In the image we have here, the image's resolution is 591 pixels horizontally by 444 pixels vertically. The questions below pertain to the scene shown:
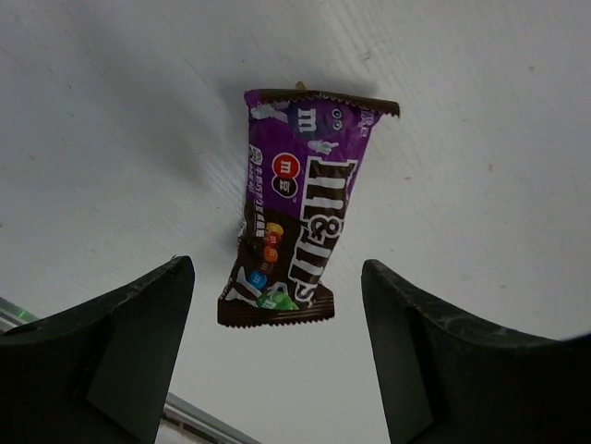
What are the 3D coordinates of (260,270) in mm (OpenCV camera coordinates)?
(-14, 22, 179)

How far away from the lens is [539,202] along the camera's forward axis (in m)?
0.20

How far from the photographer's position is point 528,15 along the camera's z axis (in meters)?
0.15

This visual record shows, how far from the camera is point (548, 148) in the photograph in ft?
0.59

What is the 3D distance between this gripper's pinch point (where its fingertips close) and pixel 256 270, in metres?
0.03

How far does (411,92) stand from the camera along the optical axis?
0.525ft

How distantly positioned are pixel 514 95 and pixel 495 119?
12 millimetres

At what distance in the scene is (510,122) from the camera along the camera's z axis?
17.1 centimetres

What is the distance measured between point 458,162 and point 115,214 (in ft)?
0.57

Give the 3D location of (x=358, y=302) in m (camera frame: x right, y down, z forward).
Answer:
(0.045, 0.050, 0.234)

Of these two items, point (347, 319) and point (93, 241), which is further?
point (347, 319)

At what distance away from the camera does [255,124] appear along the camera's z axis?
14.4 cm

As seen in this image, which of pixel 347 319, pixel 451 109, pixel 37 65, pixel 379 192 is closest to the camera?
pixel 37 65

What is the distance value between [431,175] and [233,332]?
157mm

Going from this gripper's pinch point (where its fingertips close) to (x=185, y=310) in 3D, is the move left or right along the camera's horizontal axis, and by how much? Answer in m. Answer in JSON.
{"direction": "left", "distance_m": 0.035}

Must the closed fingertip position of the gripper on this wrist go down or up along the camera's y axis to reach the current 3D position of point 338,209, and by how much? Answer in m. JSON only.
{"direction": "up", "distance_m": 0.024}

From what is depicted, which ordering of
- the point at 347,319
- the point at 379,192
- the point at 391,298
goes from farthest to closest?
the point at 347,319 → the point at 379,192 → the point at 391,298

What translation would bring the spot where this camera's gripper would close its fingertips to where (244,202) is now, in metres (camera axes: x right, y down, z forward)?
(-0.017, -0.029, 0.036)

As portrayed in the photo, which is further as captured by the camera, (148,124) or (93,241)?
(93,241)

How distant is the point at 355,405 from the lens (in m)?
0.30

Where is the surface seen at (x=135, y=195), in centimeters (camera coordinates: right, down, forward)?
(-7.6, -1.5, 17.9)

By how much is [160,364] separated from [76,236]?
11.2 cm

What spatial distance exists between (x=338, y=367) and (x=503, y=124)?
19.6 centimetres

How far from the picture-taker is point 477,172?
186 millimetres

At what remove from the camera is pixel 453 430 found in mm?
71

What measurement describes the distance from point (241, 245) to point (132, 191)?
0.06 meters
